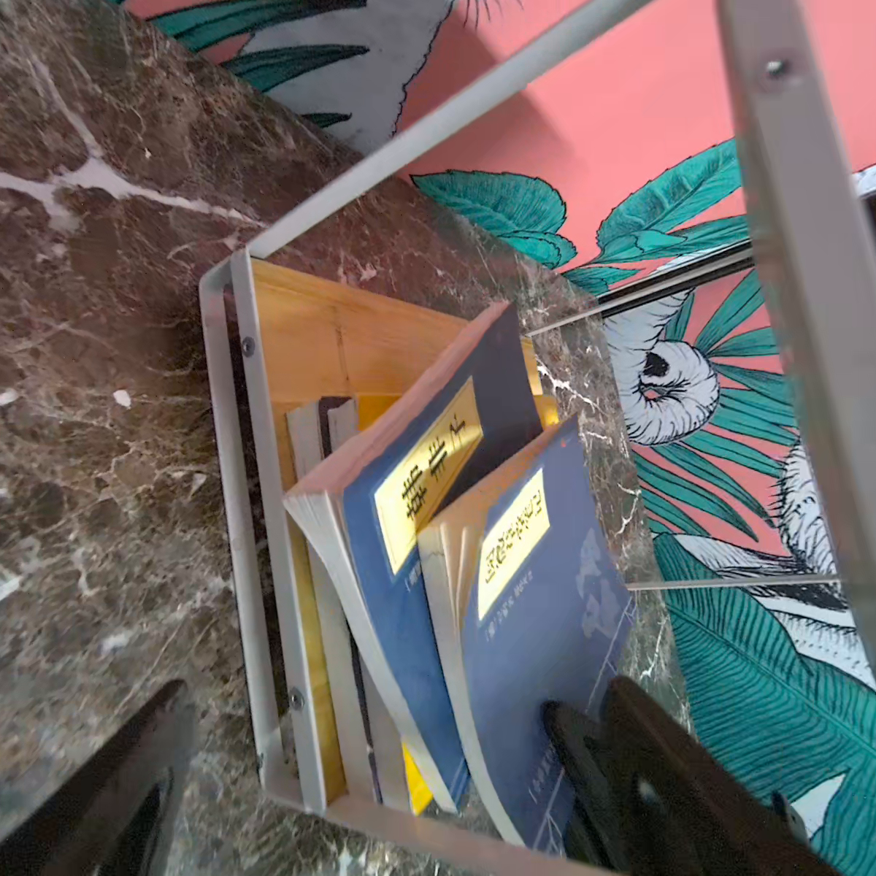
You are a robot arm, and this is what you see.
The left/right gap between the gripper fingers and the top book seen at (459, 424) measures 0.030 metres to the right.
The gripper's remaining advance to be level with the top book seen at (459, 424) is 0.120 metres.
